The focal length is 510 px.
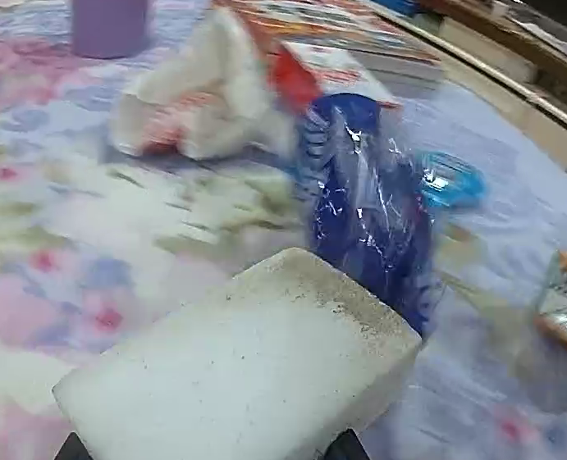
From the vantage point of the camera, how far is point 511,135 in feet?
1.245

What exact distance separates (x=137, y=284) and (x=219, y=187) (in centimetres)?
7.2

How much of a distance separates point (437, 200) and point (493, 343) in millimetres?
83

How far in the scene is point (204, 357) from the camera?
99 millimetres

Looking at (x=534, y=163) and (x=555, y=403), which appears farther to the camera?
(x=534, y=163)

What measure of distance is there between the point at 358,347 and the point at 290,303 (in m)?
0.018

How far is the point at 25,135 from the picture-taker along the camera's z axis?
24.5 cm

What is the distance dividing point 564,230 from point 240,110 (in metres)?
0.194

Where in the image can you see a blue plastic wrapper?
(362,201)

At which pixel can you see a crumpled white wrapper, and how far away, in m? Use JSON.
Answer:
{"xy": [198, 101], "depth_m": 0.233}

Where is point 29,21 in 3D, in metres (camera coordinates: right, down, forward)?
(-0.222, -0.202, 0.398)

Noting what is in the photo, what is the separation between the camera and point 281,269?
0.123 meters

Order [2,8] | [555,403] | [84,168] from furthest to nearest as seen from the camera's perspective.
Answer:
[2,8], [84,168], [555,403]

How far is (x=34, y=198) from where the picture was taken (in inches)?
7.72

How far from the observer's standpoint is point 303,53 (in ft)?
1.061

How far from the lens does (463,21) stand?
4.441 ft

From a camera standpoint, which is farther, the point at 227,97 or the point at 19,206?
the point at 227,97

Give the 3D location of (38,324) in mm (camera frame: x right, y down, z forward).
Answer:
(-79, 29, 149)

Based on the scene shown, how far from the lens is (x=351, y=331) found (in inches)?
4.27

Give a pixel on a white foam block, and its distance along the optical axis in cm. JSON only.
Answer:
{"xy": [240, 389], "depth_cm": 9.3}
